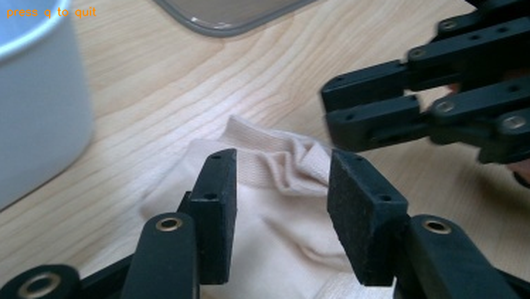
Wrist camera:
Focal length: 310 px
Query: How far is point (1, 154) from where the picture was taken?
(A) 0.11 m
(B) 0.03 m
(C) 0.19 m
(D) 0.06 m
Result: A
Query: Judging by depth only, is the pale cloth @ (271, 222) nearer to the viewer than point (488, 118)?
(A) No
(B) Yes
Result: A
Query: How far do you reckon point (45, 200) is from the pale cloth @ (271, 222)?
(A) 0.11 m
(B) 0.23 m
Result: A
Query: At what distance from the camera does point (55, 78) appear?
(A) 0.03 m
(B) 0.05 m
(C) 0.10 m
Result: C
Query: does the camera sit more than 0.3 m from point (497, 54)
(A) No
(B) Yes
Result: A
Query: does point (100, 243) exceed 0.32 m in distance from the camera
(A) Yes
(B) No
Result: B
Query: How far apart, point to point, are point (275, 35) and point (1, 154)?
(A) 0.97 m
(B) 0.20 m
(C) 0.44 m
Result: B
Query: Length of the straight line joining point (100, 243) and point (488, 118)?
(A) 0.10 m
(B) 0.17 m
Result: B
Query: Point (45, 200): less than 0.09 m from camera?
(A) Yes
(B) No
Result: B
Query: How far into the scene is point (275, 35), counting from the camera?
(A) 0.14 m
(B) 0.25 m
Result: B
